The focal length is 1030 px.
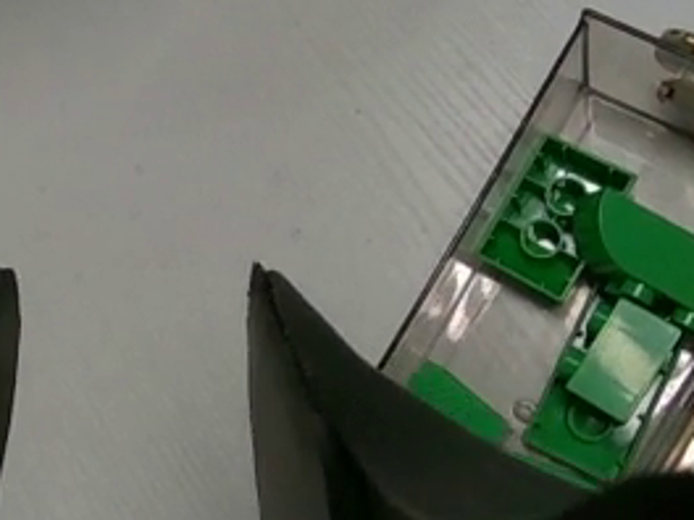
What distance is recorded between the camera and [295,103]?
0.398m

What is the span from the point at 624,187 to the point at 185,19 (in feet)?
0.601

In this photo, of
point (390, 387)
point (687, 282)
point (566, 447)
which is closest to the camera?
point (390, 387)

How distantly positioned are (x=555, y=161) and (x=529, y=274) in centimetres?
4.0

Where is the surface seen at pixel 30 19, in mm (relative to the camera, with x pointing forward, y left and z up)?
(429, 137, 105)

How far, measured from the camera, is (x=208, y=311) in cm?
39.0

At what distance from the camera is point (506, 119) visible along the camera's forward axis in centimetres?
38.0

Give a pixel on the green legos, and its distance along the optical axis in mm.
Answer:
[626, 363], 314 mm

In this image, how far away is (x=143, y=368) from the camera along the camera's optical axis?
391 mm

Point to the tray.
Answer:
[440,295]

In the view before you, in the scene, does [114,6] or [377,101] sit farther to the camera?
[114,6]

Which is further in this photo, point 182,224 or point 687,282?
point 182,224

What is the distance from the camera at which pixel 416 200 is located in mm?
382

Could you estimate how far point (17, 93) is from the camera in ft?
1.391

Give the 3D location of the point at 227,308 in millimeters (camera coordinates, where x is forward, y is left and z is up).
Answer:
(389, 45, -18)

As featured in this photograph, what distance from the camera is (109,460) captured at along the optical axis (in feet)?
1.270

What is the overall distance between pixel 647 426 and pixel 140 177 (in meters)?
0.204

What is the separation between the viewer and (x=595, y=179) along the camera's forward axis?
35.3 centimetres

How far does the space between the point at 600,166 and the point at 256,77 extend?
0.135m
